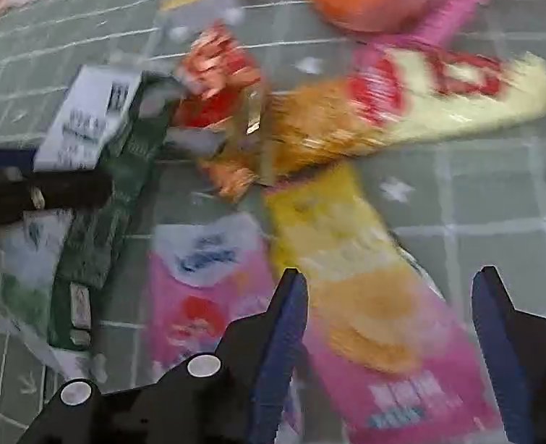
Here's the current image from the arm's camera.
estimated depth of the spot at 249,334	9.6 cm
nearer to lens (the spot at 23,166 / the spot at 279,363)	the spot at 279,363
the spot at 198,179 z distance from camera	24.9 cm
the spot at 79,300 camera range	19.3 cm
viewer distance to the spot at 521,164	20.5 cm
